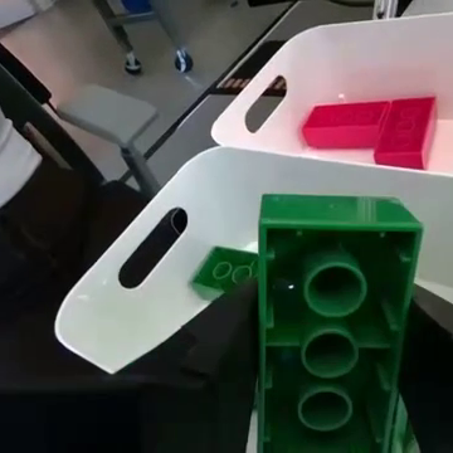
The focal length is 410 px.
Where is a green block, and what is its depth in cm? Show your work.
Pixel: (335, 329)
Endpoints: (258, 322), (406, 326)
Size in pixels = √((406 - 258)² + (326 - 322)²) = 148 px
Actual size ≈ 3.1 cm
Distance from the camera = focal length · actual size / size in pixels = 410 · 3.1 / 148 = 8.6 cm
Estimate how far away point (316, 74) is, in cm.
33.3
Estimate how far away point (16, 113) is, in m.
0.914
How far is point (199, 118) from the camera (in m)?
2.448
